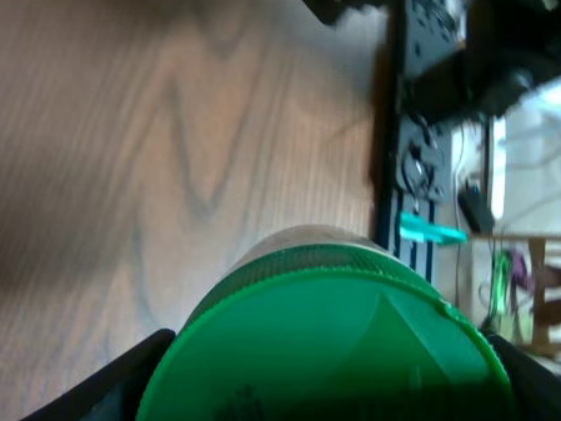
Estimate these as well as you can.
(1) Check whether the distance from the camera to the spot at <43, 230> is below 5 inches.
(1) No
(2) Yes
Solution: 1
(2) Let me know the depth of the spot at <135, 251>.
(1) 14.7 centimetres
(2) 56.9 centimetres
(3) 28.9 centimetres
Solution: 3
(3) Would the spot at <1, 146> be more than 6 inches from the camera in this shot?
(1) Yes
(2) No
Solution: 1
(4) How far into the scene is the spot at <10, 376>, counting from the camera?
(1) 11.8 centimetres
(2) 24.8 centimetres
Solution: 2
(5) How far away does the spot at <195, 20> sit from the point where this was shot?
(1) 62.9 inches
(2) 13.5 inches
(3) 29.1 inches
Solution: 2
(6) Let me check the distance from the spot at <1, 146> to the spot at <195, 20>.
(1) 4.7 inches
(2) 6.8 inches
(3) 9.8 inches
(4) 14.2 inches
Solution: 2
